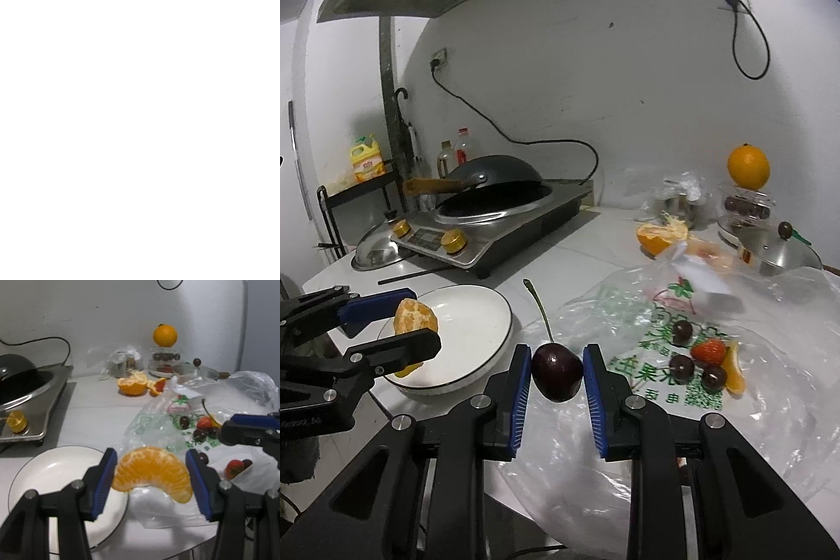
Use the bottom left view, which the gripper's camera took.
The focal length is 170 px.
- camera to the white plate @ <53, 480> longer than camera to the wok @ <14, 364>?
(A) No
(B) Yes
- A
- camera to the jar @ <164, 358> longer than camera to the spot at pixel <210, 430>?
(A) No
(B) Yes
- B
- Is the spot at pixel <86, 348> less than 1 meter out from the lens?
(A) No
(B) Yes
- B
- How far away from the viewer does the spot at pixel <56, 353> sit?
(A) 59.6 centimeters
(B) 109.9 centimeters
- A
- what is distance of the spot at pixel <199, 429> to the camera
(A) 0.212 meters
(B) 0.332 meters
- B
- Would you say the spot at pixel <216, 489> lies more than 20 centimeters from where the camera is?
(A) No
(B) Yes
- A
